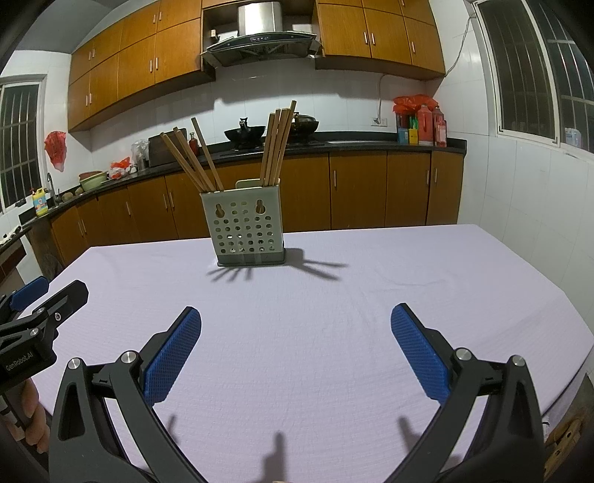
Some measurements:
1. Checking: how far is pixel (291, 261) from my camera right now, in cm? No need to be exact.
43 cm
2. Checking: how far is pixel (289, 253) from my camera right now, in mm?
453 mm
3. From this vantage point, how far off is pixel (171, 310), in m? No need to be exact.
0.31 m
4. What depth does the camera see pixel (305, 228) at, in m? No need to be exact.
1.63 m
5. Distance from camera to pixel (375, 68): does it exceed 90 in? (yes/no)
no
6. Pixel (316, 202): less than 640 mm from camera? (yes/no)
no
